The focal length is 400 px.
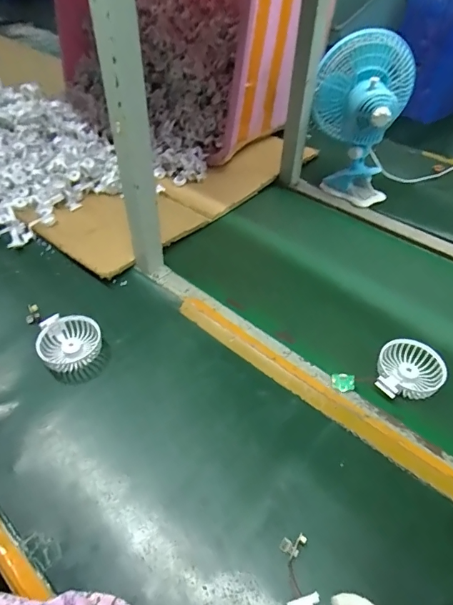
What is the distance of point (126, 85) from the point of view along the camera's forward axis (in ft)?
1.66

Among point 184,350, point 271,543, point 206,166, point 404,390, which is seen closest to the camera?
point 271,543

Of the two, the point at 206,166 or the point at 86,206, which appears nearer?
the point at 86,206

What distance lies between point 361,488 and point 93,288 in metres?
0.51

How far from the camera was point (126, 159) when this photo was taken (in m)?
0.58

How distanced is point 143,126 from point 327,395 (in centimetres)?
45.1

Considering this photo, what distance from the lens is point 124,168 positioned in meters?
0.59

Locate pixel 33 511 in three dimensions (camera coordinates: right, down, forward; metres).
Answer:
(-0.219, 0.238, 0.460)

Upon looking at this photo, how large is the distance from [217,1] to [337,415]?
3.313ft

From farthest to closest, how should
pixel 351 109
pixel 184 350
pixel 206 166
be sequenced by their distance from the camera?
pixel 206 166 > pixel 351 109 > pixel 184 350

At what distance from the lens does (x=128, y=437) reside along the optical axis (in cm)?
52.7

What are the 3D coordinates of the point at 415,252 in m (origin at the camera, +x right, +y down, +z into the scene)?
(0.344, -0.090, 0.736)

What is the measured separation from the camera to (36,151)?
867 mm

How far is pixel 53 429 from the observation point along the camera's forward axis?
533mm

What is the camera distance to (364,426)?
532 millimetres

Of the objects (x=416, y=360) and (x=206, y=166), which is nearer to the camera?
(x=416, y=360)

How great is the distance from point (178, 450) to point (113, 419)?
10.0cm

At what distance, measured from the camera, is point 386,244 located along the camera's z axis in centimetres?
76.2

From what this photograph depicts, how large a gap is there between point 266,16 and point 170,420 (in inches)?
31.46

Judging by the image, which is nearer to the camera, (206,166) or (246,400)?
(246,400)

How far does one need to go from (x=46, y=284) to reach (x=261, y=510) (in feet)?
1.69

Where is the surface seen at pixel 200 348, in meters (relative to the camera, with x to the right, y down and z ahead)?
(-0.040, 0.071, 0.621)

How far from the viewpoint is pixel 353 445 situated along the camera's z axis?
0.51 meters
